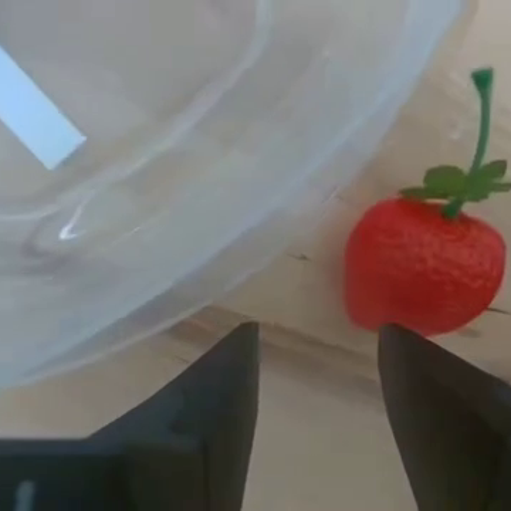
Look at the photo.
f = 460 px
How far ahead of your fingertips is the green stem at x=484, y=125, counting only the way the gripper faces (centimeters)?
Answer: ~4.7 centimeters.
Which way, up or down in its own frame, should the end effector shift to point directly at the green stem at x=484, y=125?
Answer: Up.
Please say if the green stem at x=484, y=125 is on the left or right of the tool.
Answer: Right.
